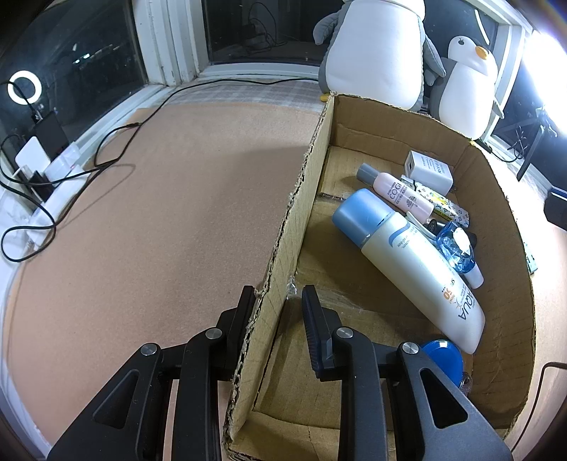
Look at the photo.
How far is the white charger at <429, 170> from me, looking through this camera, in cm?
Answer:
16.3cm
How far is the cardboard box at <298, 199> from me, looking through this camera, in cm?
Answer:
10.2cm
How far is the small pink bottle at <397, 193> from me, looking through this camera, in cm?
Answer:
15.4cm
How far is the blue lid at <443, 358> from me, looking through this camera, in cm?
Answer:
8.8cm
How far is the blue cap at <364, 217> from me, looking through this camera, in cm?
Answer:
13.2cm
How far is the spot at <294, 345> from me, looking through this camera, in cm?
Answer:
11.5cm
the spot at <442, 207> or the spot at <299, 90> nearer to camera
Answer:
the spot at <442, 207>
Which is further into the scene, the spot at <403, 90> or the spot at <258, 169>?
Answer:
the spot at <403, 90>
